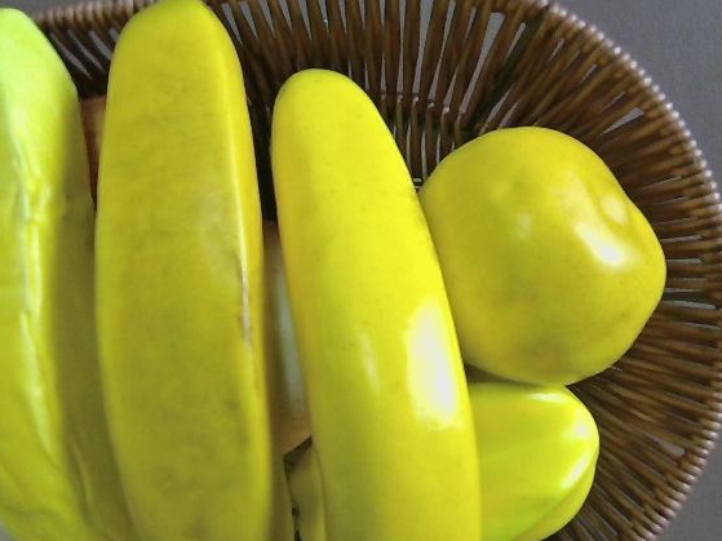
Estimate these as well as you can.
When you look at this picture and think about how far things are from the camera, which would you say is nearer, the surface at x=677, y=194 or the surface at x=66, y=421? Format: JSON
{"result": "surface at x=66, y=421"}
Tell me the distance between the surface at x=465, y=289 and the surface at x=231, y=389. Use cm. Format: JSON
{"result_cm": 6.6}
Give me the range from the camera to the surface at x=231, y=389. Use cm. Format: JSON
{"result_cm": 13.6}
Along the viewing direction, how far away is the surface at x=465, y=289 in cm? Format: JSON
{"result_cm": 16.1}
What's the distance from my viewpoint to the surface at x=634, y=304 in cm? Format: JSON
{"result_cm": 15.7}
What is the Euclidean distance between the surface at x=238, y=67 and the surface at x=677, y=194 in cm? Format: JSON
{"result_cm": 13.5}
